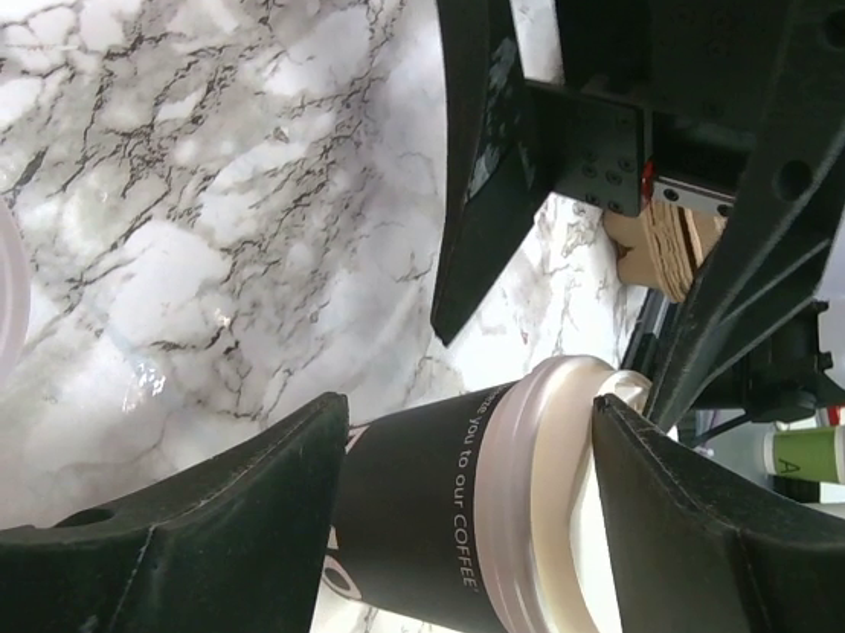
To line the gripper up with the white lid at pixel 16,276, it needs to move 117 millimeters to the left.
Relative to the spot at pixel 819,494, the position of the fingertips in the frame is higher.
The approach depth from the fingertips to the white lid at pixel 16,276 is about 28 millimeters.
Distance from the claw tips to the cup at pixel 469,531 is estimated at 32 millimeters.
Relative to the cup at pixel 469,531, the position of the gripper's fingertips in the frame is higher.
